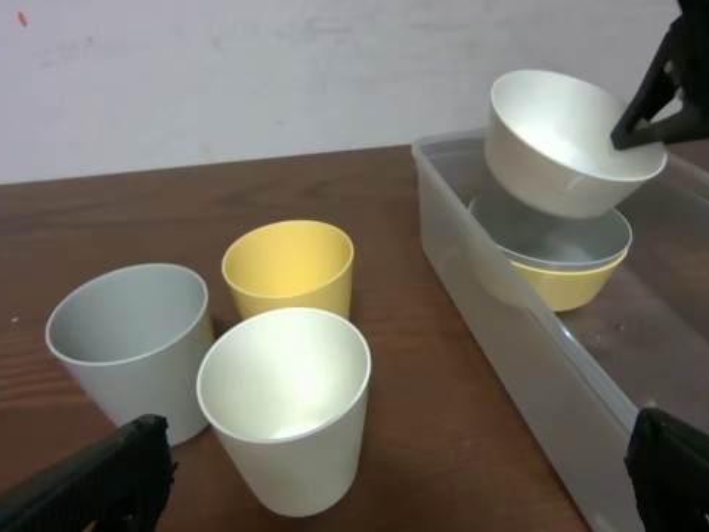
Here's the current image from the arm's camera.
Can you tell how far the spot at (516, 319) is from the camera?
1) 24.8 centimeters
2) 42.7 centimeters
1

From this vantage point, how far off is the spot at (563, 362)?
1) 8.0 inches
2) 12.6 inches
1

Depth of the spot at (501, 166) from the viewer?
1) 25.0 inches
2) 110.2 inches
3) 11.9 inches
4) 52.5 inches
3

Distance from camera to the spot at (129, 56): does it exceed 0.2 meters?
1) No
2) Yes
2

